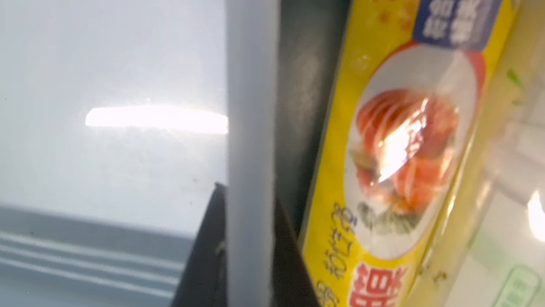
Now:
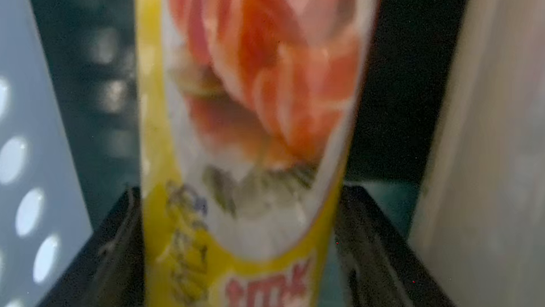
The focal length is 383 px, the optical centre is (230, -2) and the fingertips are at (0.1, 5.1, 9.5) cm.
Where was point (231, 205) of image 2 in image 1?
[370, 224]
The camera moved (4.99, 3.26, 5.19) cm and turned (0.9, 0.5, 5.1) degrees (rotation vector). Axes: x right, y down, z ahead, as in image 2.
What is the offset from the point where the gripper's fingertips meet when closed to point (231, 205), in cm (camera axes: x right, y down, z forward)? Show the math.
Match in image 1: (370, 224)
Lens distortion: small
Corrected for the turn = (370, 224) rotated by (-0.9, -0.5, -5.1) degrees = (387, 218)
Disparity in x = 387 - 231 = 156 px
Pixels from centre = 387 - 230 = 157 px
Depth = (focal length * move right - pixels from centre * move ahead) / disparity = (383 * 4.99 - 157 * 5.19) / 156 = (1911.17 - 814.83) / 156 = 1096.34 / 156 = 7.0 cm
Right of the camera ~ 0.0 cm
Down from the camera ~ 3.6 cm
From the fingertips = (right, down, depth) - fingertips = (0.0, 3.6, 7.0) - (0.1, 5.1, 9.5) = (-0.1, -1.5, -2.5) cm
Between the fingers? no
